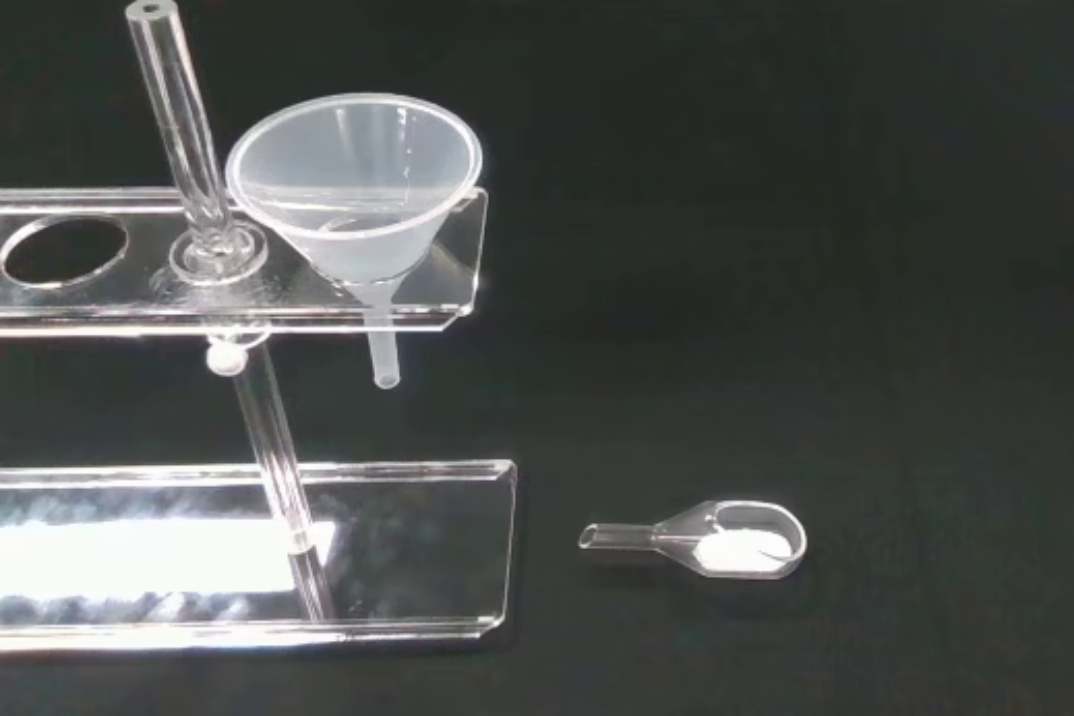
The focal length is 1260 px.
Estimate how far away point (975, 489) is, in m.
0.634
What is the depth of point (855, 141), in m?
0.865
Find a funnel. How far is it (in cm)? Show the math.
Location: (354, 189)
Edge pixels: (311, 266), (476, 137)
Size in pixels = sqrt((476 - 311)^2 + (266 - 137)^2) = 209 px
Physical size ≈ 7.5 cm
Distance = focal length * physical size / size in pixels = 1260 * 7.5 / 209 = 45.2 cm
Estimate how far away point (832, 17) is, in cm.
99.5
